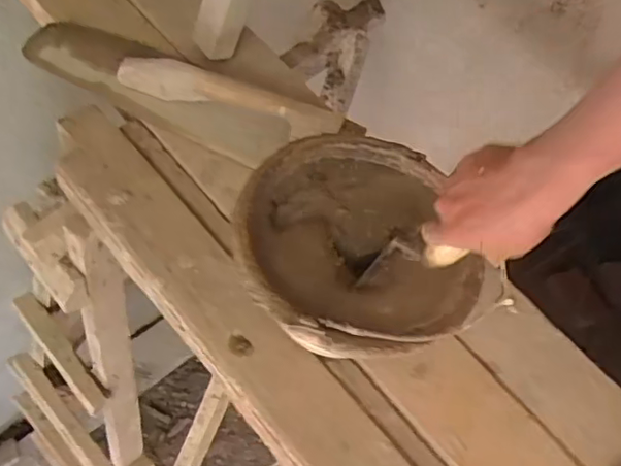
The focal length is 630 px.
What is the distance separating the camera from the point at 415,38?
1164 millimetres

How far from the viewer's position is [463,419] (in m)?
0.73

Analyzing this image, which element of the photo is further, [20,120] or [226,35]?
[20,120]

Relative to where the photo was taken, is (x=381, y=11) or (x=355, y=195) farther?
(x=381, y=11)

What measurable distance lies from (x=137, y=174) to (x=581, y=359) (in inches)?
24.11

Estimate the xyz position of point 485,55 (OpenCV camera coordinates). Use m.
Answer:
(0.292, -0.297, 1.054)

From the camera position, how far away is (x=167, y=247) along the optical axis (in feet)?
2.58

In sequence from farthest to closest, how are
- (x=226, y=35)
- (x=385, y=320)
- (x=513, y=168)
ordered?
(x=226, y=35), (x=385, y=320), (x=513, y=168)

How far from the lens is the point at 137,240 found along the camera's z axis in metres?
0.78

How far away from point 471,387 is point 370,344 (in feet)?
0.77

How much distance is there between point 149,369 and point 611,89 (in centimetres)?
269.1

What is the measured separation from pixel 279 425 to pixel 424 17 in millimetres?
782

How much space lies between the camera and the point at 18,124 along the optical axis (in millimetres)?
1310

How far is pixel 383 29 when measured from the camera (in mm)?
1219

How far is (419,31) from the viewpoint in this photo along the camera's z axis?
115.0 centimetres

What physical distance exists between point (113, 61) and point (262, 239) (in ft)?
1.49

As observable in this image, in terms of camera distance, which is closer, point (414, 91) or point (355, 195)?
point (355, 195)

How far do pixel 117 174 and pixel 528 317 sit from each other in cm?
55.9

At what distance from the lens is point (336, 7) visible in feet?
3.65

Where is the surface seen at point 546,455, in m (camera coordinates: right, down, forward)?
(0.269, 0.254, 0.723)

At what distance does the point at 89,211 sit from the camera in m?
0.81

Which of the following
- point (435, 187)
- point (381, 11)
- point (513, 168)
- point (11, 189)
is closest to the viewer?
point (513, 168)

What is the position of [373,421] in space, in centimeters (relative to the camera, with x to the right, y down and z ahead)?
(7.2, 21.3, 71.4)
